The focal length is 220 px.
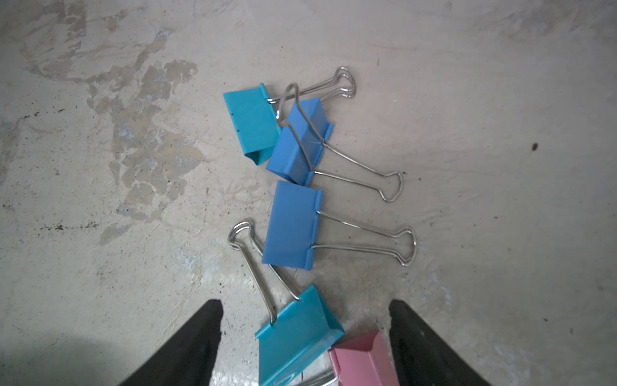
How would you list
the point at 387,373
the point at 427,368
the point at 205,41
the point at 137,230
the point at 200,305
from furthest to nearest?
the point at 205,41, the point at 137,230, the point at 200,305, the point at 387,373, the point at 427,368

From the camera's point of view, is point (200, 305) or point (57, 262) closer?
point (200, 305)

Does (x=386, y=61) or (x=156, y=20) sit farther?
(x=156, y=20)

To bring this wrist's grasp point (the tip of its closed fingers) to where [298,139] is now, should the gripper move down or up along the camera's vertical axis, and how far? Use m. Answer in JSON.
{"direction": "up", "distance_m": 0.082}

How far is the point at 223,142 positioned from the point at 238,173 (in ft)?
0.100

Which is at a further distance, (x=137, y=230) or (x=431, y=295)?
(x=137, y=230)

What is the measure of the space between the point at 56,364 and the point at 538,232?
0.362m

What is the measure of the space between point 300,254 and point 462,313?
103 millimetres

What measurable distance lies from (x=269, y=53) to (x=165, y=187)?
0.141 meters

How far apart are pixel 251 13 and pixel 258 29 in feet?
0.066

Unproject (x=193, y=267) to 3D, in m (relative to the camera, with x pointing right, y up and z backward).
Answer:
(-0.087, -0.055, -0.168)

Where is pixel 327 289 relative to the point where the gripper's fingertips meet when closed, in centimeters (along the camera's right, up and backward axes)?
(1.5, -1.2, -5.3)

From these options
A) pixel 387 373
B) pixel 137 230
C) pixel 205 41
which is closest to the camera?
pixel 387 373

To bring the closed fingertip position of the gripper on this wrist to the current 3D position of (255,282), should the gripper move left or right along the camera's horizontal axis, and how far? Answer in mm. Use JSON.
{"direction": "left", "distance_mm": 36}

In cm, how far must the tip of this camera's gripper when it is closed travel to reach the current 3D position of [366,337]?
6.4

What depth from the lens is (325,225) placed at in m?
0.156

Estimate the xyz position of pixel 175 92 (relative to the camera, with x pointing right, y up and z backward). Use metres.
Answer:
(-0.121, 0.087, -0.203)

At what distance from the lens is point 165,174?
189mm

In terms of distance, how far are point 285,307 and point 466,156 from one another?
15.5cm

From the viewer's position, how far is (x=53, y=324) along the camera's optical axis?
18.3 cm

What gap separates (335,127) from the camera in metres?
0.168

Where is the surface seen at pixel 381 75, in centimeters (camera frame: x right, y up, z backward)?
(6.0, 8.5, -16.9)

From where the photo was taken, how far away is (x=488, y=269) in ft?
0.435

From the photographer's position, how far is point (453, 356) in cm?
6.5

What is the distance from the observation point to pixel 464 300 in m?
0.132

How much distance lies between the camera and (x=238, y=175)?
176mm

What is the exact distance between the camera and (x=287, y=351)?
0.128 meters
